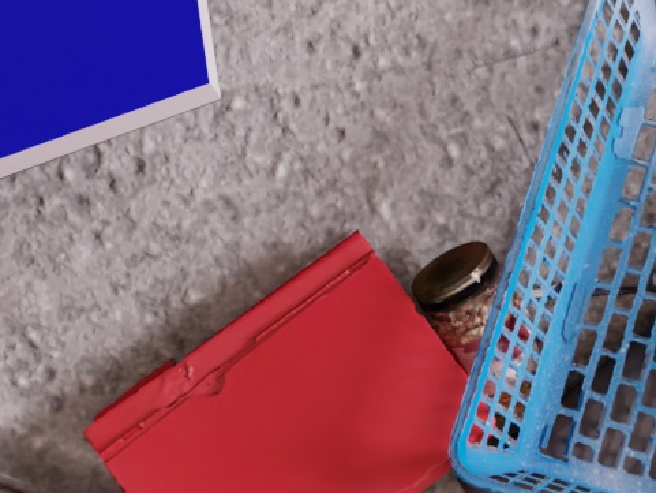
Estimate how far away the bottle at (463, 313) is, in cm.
79.2
